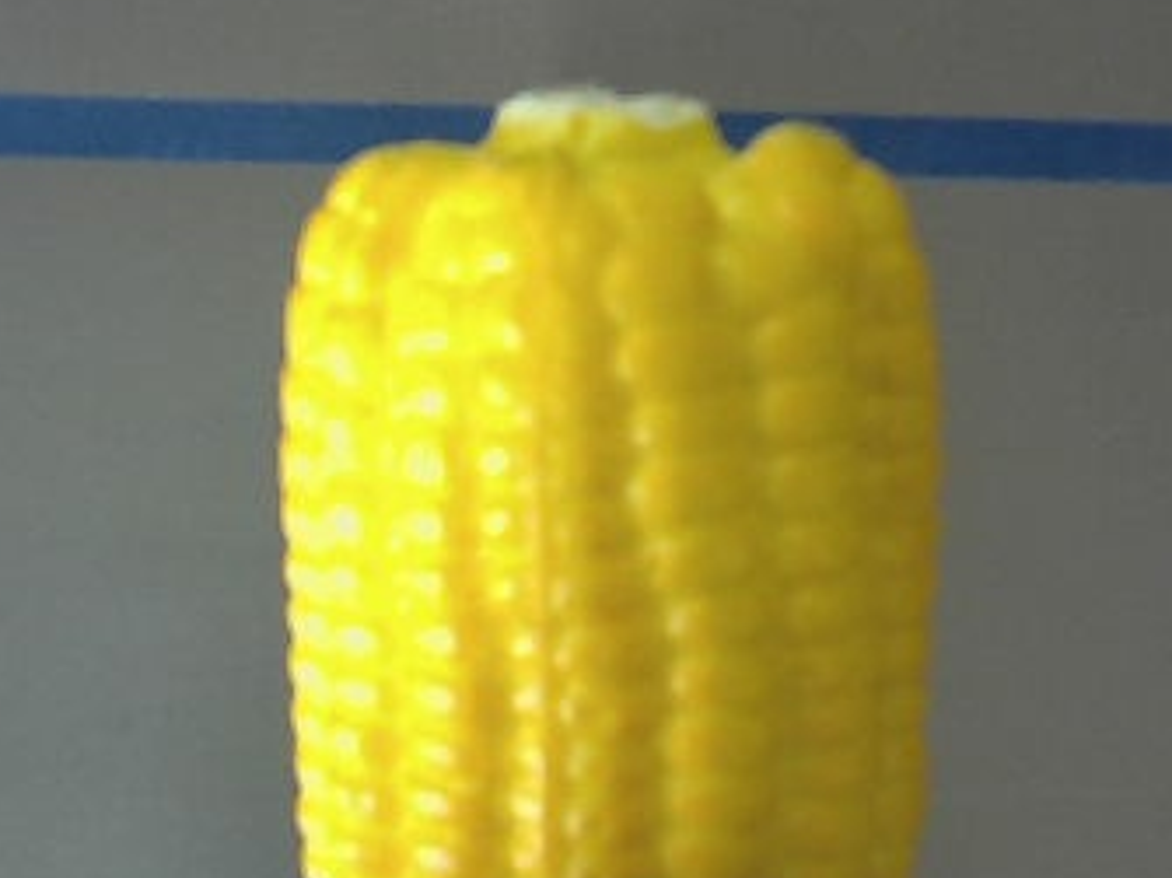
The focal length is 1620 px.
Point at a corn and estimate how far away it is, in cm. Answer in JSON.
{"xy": [613, 365], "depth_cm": 11.0}
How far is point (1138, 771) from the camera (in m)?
0.26
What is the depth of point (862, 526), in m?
0.12
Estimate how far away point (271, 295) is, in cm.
25.0
